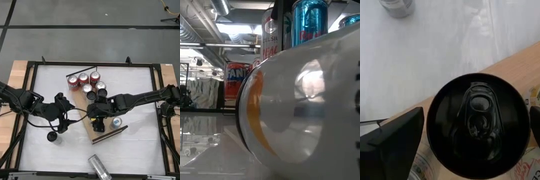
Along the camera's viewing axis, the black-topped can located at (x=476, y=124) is 9.6 centimetres out.
